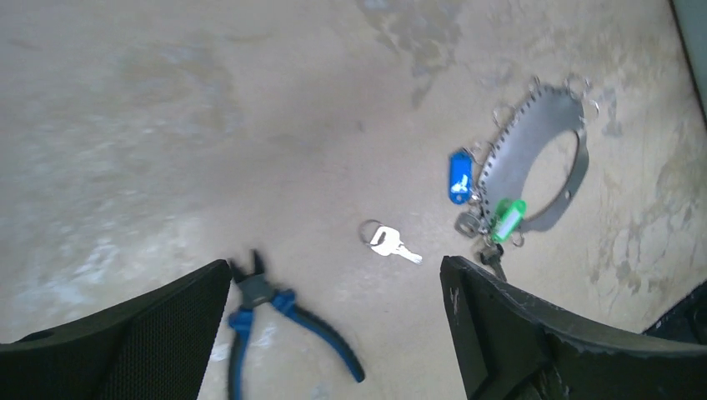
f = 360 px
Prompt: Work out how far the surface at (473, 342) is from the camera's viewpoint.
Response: It's about 10.8 centimetres away.

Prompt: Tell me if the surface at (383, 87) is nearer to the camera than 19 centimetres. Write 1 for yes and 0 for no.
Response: 0

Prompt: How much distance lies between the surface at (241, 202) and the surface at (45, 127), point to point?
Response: Roughly 13.8 centimetres in a straight line.

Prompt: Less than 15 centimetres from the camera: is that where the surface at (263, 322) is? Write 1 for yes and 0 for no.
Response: 0

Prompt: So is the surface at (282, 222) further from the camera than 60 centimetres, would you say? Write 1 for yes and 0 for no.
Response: 0

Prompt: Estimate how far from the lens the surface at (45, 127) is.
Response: About 24.1 centimetres.

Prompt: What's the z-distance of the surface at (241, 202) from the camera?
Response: Close to 28.2 centimetres.

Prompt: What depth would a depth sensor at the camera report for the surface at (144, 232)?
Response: About 26.2 centimetres from the camera.

